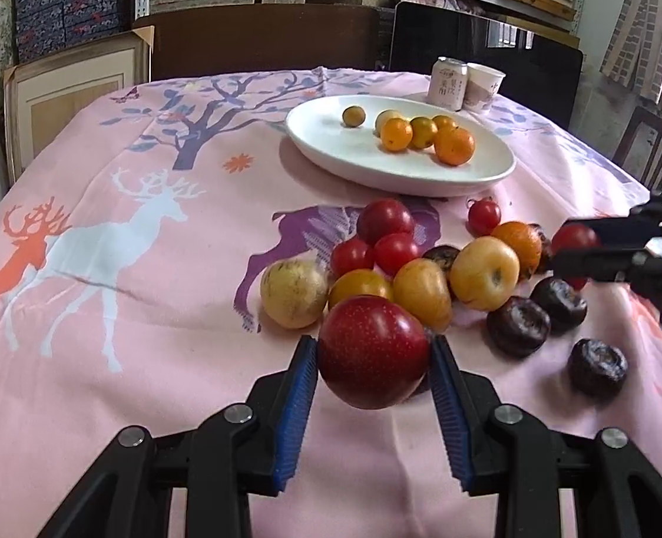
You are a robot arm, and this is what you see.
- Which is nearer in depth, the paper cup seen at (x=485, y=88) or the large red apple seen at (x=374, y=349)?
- The large red apple.
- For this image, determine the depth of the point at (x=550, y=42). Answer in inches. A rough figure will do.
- About 45 in.
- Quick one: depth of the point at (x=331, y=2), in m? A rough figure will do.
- About 1.12 m.
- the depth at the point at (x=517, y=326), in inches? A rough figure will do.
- About 7 in.
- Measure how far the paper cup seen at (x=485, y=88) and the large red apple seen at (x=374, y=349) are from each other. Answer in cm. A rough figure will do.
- About 61 cm.
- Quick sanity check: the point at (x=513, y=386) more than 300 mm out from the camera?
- No.
